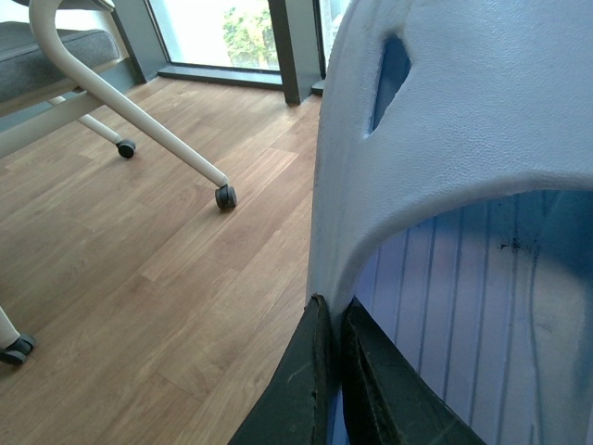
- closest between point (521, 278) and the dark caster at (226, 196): Point (521, 278).
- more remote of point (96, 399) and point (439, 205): Point (96, 399).
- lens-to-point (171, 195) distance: 104 cm.
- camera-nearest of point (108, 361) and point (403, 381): Point (403, 381).
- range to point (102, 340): 71 cm.
